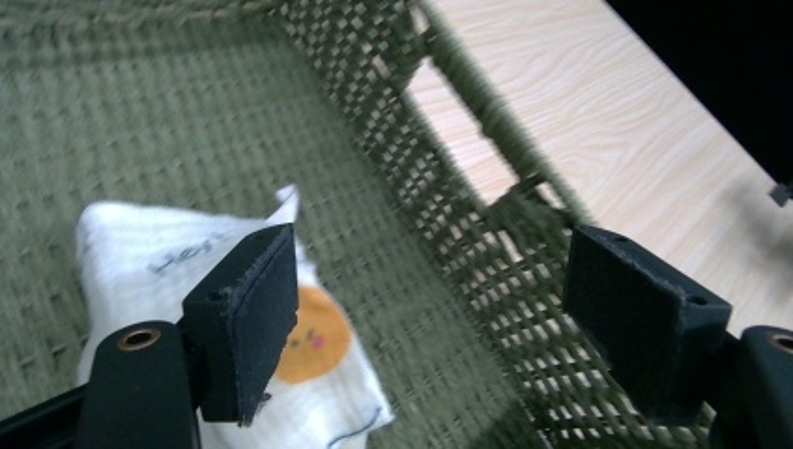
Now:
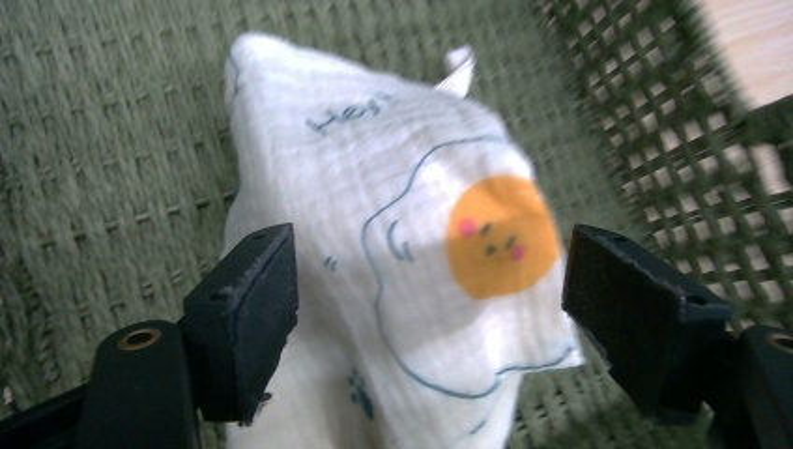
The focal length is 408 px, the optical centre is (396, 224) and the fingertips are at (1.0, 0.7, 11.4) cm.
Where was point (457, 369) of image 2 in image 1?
[281, 446]
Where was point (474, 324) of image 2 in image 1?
[292, 405]
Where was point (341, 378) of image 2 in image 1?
out of view
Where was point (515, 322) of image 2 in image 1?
[333, 397]
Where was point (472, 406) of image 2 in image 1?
out of view
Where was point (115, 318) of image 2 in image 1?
out of view
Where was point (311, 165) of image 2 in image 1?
[149, 302]
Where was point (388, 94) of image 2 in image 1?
[220, 233]
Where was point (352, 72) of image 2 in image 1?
[191, 219]
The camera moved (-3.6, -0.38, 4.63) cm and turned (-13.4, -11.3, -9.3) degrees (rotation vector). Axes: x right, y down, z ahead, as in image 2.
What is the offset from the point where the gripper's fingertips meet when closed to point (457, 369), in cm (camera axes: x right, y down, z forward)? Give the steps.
In image 1: (281, 446)
Lens distortion: small
With the camera's turn undone = (281, 446) rotated by (13.4, 11.3, 9.3) degrees = (348, 317)
Shift in x = 348 - 457 = -109 px
Pixels from centre = 348 - 396 = -48 px
Depth = (focal length * move right - pixels from centre * move ahead) / shift = (408 * (-3.6) - (-48) * 4.63) / (-109) = (-1468.8 - (-222.24)) / (-109) = -1246.56 / (-109) = 11.4 cm
Right of the camera = (x - centre x) * depth / focal length = (457 - 396) * 11.4 / 408 = 1.7 cm
Down from the camera = (y - centre y) * depth / focal length = (369 - 224) * 11.4 / 408 = 4.1 cm
From the fingertips = (right, down, depth) - fingertips = (1.7, 4.1, 11.4) - (1.0, 0.7, 11.4) = (0.7, 3.4, 0.0) cm
Between the fingers? no
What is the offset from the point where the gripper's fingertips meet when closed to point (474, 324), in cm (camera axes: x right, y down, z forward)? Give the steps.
In image 1: (292, 405)
Lens distortion: small
With the camera's turn undone = (292, 405) rotated by (13.4, 11.3, 9.3) degrees = (361, 285)
Shift in x = 361 - 474 = -113 px
Pixels from centre = 361 - 396 = -35 px
Depth = (focal length * move right - pixels from centre * move ahead) / shift = (408 * (-3.6) - (-35) * 4.63) / (-113) = (-1468.8 - (-162.05)) / (-113) = -1306.75 / (-113) = 11.6 cm
Right of the camera = (x - centre x) * depth / focal length = (474 - 396) * 11.6 / 408 = 2.2 cm
Down from the camera = (y - centre y) * depth / focal length = (324 - 224) * 11.6 / 408 = 2.8 cm
From the fingertips = (right, down, depth) - fingertips = (2.2, 2.8, 11.6) - (1.0, 0.7, 11.4) = (1.2, 2.1, 0.2) cm
Between the fingers? no
